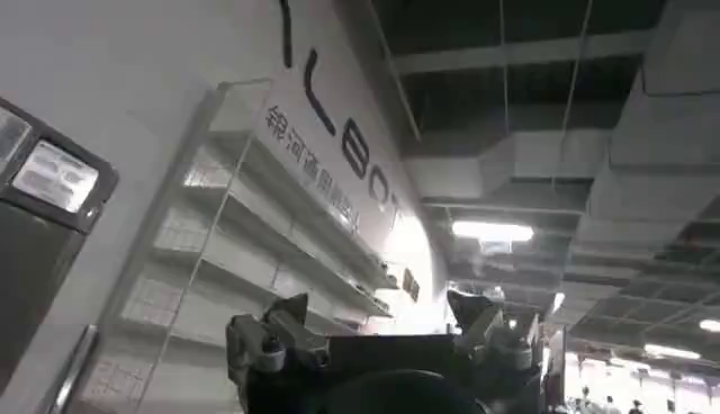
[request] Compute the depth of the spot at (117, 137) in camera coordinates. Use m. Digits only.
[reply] 1.670
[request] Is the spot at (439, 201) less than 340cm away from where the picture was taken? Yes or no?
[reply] No
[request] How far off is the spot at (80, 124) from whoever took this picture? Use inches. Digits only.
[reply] 60.1
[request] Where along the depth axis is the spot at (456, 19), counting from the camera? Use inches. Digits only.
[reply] 162.9
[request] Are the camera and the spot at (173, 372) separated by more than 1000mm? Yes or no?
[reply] Yes
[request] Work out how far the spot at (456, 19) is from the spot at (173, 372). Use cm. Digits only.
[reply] 424.0
